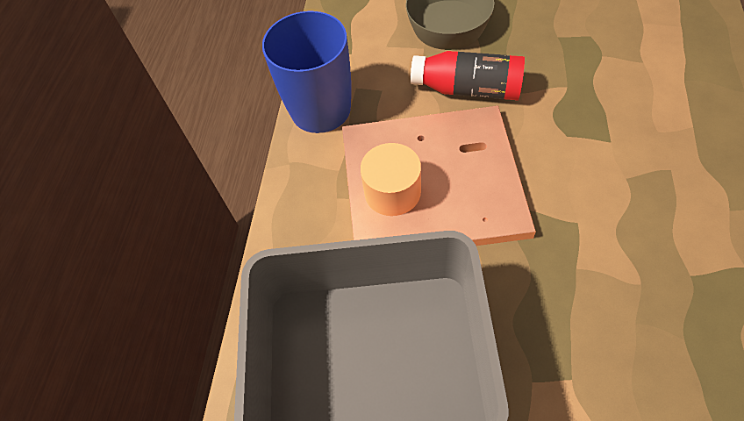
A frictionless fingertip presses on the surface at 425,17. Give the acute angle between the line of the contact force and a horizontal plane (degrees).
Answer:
About 90°
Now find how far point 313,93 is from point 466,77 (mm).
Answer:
About 158 mm
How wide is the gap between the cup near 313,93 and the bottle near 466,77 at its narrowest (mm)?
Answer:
About 63 mm
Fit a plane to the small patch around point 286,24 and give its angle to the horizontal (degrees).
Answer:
About 89°
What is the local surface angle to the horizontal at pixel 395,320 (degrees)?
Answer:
About 0°
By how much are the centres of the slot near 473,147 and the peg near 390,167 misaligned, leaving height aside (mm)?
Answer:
About 94 mm
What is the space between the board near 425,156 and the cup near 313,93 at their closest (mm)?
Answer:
About 10 mm
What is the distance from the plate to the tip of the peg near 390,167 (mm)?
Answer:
About 41 mm
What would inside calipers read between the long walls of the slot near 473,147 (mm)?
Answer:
About 10 mm
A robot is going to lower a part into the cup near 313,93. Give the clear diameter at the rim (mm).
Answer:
About 77 mm
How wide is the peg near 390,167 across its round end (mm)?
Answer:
About 54 mm
